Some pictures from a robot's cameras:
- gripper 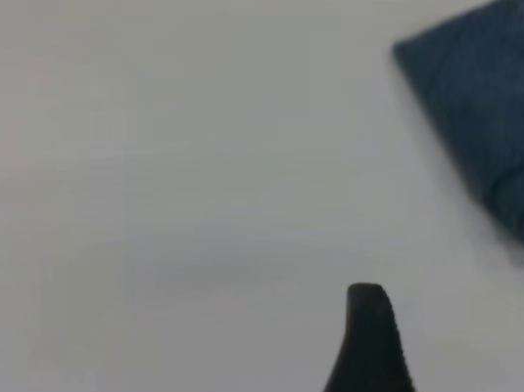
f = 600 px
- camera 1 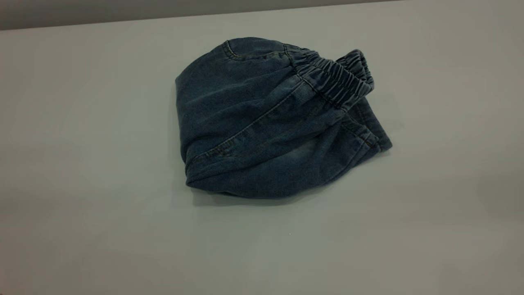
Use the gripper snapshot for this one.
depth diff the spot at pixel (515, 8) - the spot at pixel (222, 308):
9.8 cm
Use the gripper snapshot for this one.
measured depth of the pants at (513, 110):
49.0 cm
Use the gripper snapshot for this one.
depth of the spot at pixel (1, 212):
46.4 cm
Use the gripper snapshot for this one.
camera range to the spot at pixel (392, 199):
49.1 cm
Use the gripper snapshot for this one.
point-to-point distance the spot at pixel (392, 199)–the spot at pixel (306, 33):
19.3 cm
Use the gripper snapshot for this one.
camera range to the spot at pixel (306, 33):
57.7 cm
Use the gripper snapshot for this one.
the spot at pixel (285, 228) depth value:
47.2 cm
